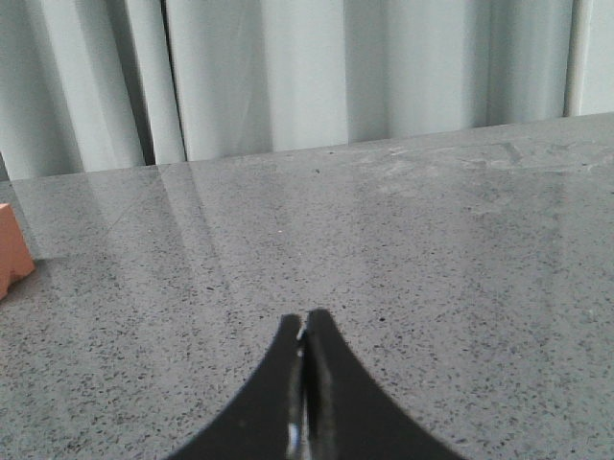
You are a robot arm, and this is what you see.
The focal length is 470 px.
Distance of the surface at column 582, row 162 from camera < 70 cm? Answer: Yes
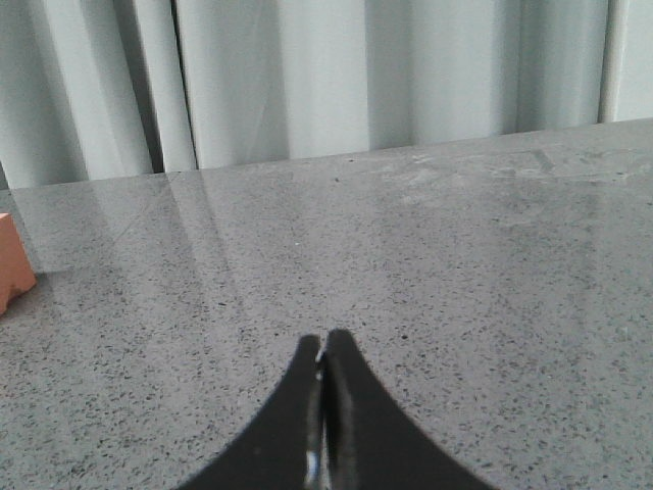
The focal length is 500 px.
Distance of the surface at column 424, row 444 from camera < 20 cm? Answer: Yes
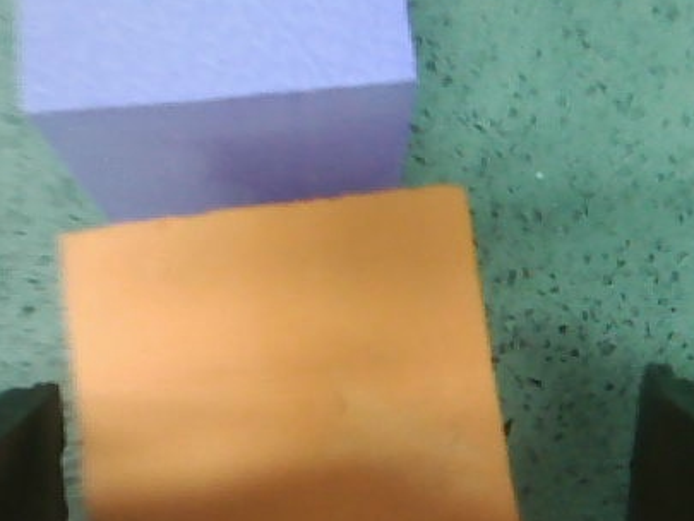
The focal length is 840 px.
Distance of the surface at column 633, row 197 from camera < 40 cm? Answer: Yes
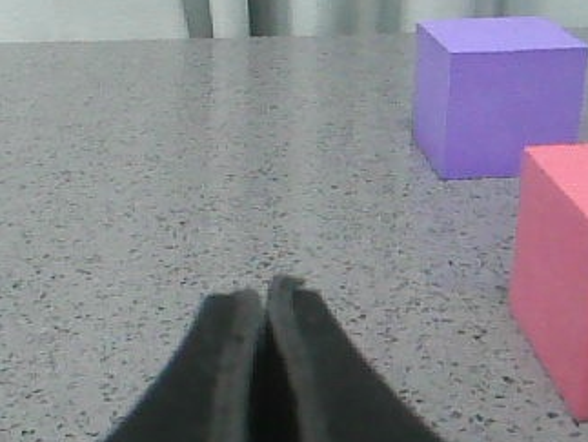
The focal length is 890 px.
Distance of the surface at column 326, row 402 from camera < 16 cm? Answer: Yes
